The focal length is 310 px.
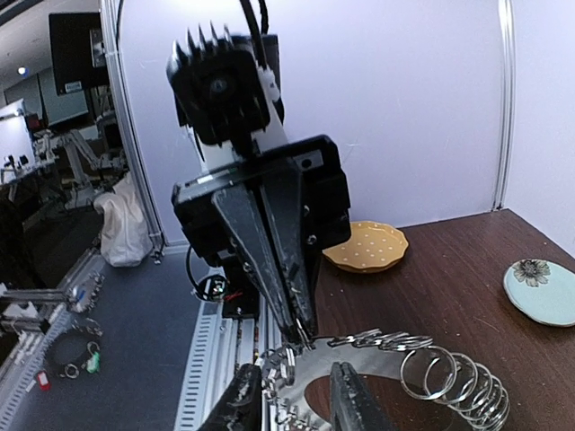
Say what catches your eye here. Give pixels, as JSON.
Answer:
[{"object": "keyring", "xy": [406, 342]}]

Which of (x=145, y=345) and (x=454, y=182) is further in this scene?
(x=454, y=182)

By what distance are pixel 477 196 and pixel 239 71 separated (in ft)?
3.008

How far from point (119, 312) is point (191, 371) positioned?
0.821ft

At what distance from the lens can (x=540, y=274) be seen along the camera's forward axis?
47.9 cm

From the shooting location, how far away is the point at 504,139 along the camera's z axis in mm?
727

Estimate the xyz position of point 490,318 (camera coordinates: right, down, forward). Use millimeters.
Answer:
(348, 183, 433)

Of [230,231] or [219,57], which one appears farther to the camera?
[230,231]

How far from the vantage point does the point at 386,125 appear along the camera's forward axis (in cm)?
71.3

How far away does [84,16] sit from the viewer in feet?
1.843

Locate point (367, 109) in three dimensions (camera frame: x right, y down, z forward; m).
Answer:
(0.182, -0.251, 0.693)

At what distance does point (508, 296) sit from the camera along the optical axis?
1.450 feet

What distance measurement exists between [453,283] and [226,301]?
444 millimetres

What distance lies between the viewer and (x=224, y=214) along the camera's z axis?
0.145 m

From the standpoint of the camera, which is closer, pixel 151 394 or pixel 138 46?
pixel 151 394

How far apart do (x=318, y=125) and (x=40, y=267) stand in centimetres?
288.2

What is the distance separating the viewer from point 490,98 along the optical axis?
69.0 centimetres

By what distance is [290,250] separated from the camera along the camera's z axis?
0.129 metres
